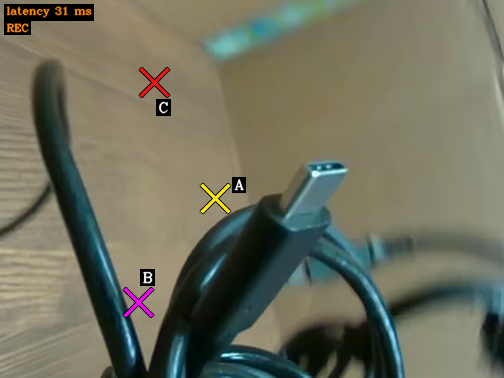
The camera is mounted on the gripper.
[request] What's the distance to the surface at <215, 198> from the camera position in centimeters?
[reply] 82.2 centimetres
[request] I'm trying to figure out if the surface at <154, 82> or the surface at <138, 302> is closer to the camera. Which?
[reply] The surface at <138, 302>
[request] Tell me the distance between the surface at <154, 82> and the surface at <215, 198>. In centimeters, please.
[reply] 21.2 centimetres
